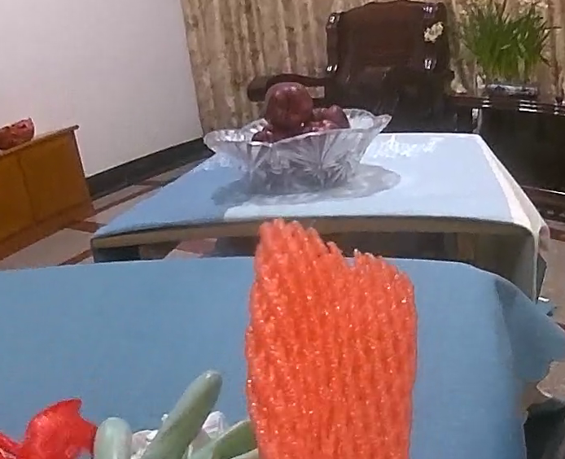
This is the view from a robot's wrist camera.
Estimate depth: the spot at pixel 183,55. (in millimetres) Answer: 3943 millimetres
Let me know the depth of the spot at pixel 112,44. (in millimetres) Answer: 3432 millimetres
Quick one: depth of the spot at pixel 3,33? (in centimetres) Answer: 275.4 centimetres
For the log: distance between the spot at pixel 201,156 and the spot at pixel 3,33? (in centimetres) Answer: 192.8 centimetres
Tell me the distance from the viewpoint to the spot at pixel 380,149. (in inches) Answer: 36.3 inches
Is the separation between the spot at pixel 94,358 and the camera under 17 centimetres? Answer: no
